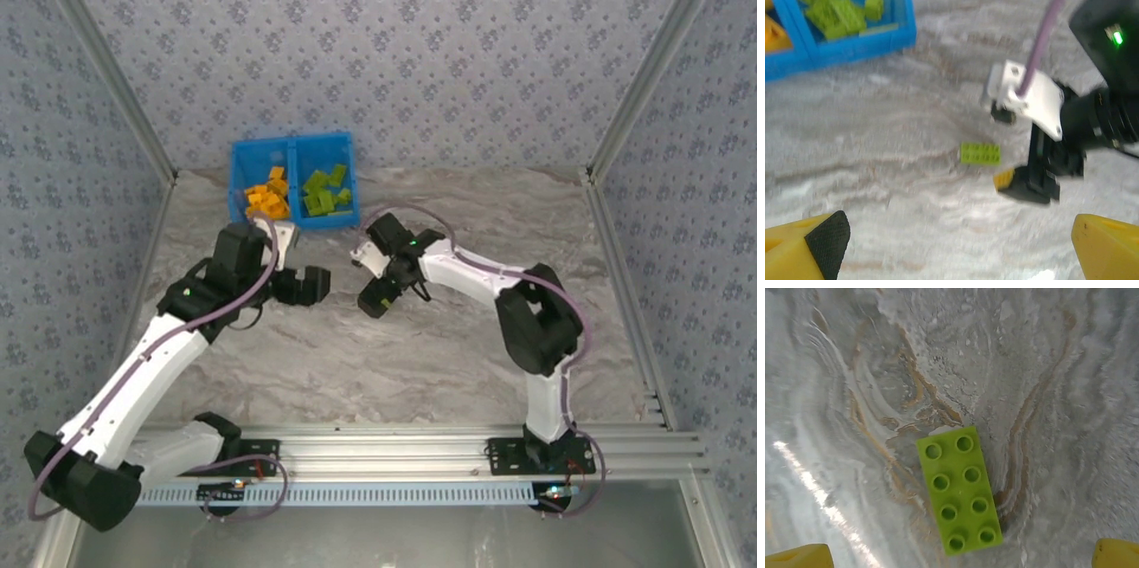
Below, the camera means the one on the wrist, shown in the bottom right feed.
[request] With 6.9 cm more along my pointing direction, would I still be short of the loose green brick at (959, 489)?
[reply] No.
